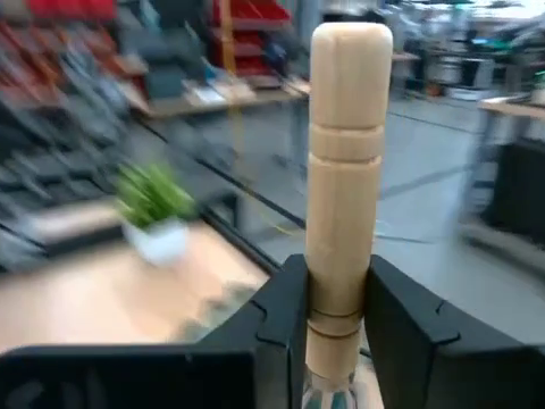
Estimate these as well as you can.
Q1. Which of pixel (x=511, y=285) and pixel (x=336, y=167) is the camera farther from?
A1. Pixel (x=511, y=285).

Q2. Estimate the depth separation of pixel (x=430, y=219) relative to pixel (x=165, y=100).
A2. 1.4 ft.

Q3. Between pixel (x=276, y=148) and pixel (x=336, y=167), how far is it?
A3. 13.3 ft.

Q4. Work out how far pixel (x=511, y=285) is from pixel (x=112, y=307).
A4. 6.8 ft.

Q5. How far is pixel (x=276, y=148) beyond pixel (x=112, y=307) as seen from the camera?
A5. 11.7 ft.

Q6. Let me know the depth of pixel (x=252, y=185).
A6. 10.4 ft.

